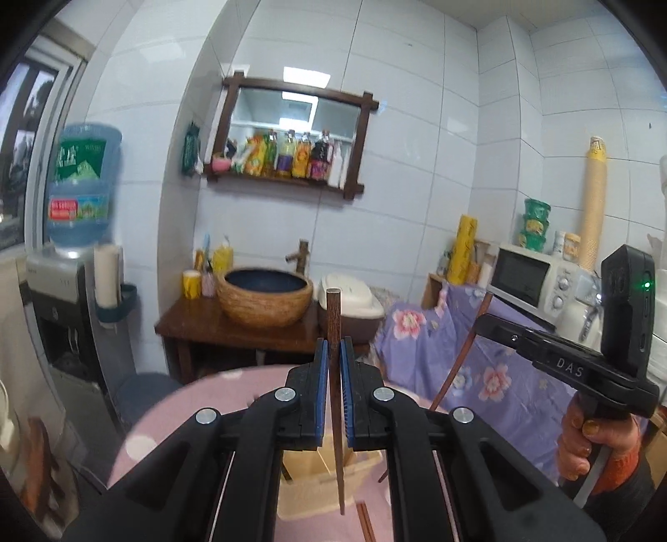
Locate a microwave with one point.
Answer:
(534, 275)

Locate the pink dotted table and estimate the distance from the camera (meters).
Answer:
(175,413), 0.415 meters

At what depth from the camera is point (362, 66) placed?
3.286 ft

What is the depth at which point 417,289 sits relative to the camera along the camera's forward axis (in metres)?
1.432

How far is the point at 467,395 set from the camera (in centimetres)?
87.8

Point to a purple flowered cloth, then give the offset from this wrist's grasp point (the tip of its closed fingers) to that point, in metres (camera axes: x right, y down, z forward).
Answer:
(500, 367), offset (0.627, 0.296, 0.643)

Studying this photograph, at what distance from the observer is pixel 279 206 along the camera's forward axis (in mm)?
1152

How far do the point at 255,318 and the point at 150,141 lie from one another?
2.429 feet

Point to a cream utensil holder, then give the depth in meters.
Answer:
(317, 475), 0.235 meters

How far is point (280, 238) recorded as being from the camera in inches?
47.06

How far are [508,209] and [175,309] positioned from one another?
5.215 feet

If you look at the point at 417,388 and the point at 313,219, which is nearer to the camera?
the point at 417,388

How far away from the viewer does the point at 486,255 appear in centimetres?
111.5

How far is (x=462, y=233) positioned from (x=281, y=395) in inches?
51.41

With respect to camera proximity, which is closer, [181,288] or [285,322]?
[285,322]

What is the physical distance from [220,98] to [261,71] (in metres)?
0.246

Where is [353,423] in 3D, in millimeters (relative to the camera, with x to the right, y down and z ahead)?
(6, 43, 67)

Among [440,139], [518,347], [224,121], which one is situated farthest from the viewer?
[440,139]

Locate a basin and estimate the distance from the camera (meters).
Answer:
(265, 296), 0.813 meters

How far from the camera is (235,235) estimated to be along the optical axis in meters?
1.143

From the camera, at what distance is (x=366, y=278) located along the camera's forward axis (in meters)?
1.345

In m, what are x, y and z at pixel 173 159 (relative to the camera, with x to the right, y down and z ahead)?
(-0.564, -0.421, 0.690)

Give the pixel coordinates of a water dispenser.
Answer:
(79, 188)
